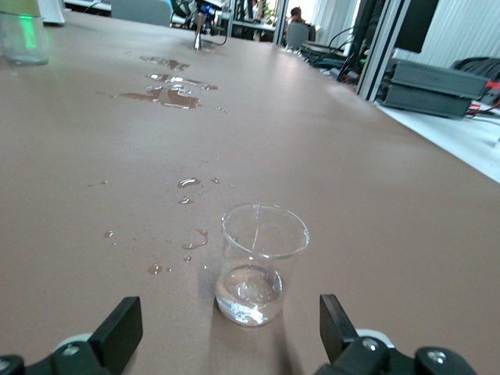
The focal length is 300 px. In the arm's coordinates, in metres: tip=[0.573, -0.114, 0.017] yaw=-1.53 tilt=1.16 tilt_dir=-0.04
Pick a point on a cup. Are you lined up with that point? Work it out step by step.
Cup: at (230, 316)
Going straight down, the gripper lands at: (224, 334)
Offset right in the image: about 0.003 m
Offset up in the image: about 0.011 m
Image right, in the arm's axes = (cos(yaw), sin(yaw)) = (cos(-1.53), sin(-1.53)) = (0.041, -0.999)
Image up, in the arm's axes = (-sin(yaw), cos(yaw)) = (0.999, 0.041)
Move = offset right * image right + offset up * image up = 0.003 * (0.041, -0.999) + 0.011 * (0.999, 0.041) = (0.011, -0.003) m
New position = tip + move = (0.573, -0.114) + (0.011, -0.003) = (0.584, -0.117) m
Distance to move = sqrt(0.011^2 + (-0.003)^2) = 0.011 m
Lined up (within 0.02 m)? 0.011 < 0.02, so yes
